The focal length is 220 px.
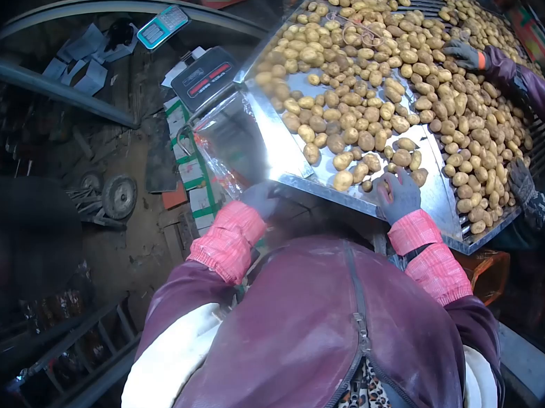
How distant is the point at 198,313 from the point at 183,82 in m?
1.088

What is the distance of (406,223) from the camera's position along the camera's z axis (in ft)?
1.171

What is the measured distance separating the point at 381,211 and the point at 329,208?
0.687m

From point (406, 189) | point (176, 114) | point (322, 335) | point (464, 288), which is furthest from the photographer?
point (176, 114)

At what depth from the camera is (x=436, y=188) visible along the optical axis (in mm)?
435

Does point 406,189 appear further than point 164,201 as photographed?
No

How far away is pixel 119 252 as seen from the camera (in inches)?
57.57

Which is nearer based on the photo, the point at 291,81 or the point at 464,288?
the point at 464,288

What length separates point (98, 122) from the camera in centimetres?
157.5

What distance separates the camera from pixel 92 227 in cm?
152.4

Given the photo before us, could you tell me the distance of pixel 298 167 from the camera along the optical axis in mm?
488

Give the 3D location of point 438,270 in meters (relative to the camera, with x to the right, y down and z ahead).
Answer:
(0.284, 0.116, 0.273)

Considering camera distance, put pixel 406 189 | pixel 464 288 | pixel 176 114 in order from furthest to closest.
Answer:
1. pixel 176 114
2. pixel 406 189
3. pixel 464 288

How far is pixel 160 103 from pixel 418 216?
1706 mm

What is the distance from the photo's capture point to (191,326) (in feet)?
0.608

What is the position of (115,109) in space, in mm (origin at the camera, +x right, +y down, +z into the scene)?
(-1461, -872, 1451)

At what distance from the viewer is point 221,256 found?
371 mm

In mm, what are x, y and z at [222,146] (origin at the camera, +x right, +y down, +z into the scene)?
(-300, -342, 1220)

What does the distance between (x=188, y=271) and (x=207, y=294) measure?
0.069 m

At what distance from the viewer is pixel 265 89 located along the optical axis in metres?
0.468

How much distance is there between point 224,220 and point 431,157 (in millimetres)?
532

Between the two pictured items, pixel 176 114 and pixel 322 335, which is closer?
pixel 322 335

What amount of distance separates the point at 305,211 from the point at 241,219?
0.773 meters
